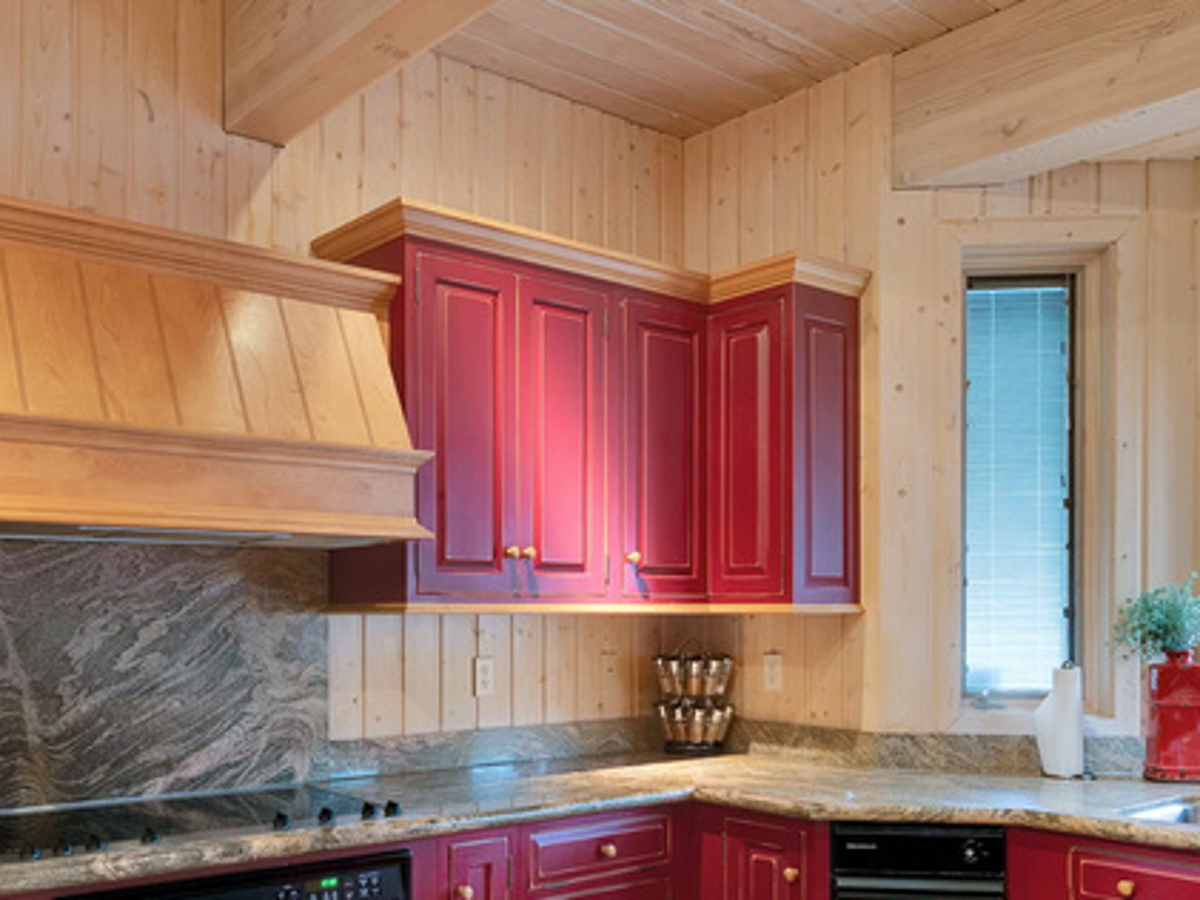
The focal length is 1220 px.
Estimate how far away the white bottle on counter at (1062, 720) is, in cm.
328.9
